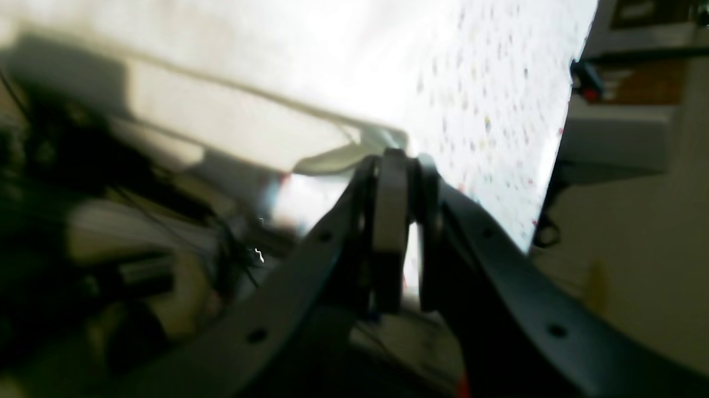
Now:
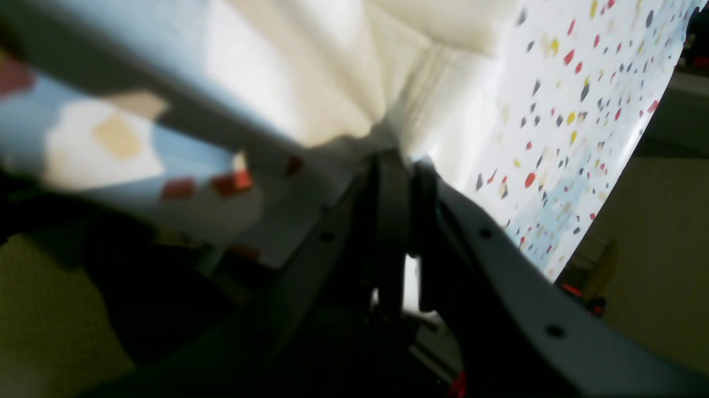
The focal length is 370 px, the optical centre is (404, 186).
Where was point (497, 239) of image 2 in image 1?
on the gripper
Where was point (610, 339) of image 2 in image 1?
on the gripper
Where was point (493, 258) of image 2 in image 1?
on the gripper
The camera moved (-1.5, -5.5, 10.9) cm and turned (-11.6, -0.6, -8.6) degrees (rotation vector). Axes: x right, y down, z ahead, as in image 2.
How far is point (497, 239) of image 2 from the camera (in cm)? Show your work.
Match in image 1: it moves with the camera, so can't triangulate
Depth by eye ≈ 8.0 cm
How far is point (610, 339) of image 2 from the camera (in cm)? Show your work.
Match in image 1: it moves with the camera, so can't triangulate
Depth by eye ≈ 5.6 cm
